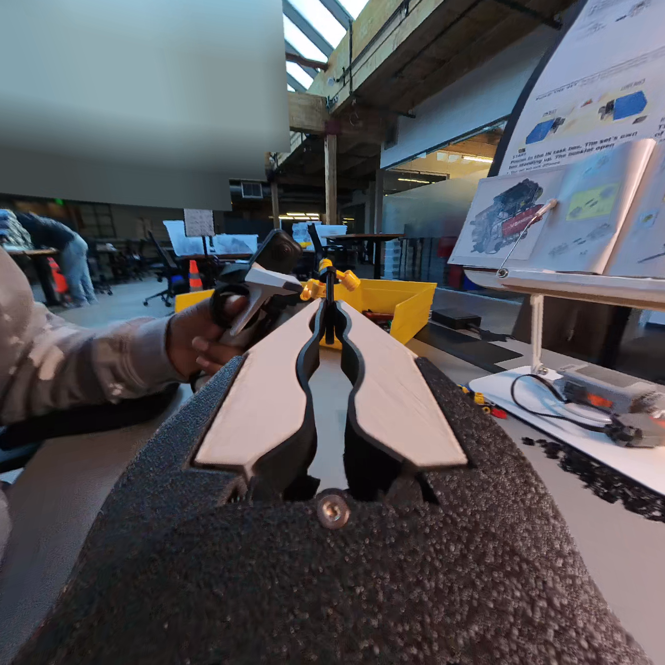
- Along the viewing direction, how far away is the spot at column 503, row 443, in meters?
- approx. 0.068 m
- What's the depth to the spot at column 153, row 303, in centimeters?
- approx. 404.3 cm
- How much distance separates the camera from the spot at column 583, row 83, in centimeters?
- approx. 32.4 cm
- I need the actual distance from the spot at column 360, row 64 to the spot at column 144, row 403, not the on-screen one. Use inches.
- approx. 225.3 in
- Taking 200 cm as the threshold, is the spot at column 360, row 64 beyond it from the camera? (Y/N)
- Y
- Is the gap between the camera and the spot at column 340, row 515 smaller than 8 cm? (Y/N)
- Y
